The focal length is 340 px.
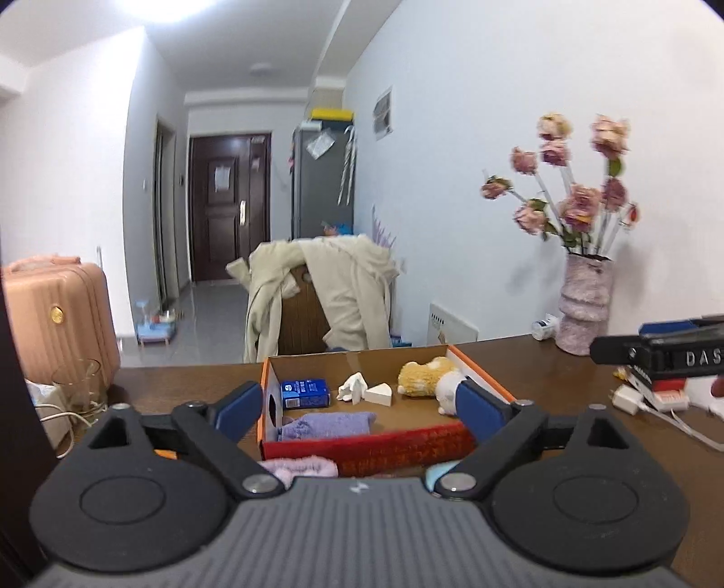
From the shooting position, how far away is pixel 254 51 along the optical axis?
258.3 cm

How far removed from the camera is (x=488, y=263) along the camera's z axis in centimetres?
120.9

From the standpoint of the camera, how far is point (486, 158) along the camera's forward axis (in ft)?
3.762

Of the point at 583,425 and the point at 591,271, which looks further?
the point at 591,271

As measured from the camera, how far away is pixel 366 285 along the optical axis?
3.888 ft

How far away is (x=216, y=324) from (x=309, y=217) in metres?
1.315

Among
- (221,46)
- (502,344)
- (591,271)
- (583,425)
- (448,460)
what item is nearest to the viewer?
(583,425)

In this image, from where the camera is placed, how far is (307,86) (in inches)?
146.55

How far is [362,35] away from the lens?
7.098 ft

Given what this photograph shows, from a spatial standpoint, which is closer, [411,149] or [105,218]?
[411,149]

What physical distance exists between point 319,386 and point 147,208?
3.098 m

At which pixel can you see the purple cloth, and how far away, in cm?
(328, 424), 40.6 cm

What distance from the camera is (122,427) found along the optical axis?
0.252 feet

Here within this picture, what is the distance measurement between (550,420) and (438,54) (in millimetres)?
1809

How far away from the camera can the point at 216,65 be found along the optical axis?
109.23 inches

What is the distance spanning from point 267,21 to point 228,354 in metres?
2.772

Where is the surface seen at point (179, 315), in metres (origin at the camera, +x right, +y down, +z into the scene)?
(-1.875, 0.135, 3.146)

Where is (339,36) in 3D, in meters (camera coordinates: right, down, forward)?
(-0.184, -2.231, 2.197)
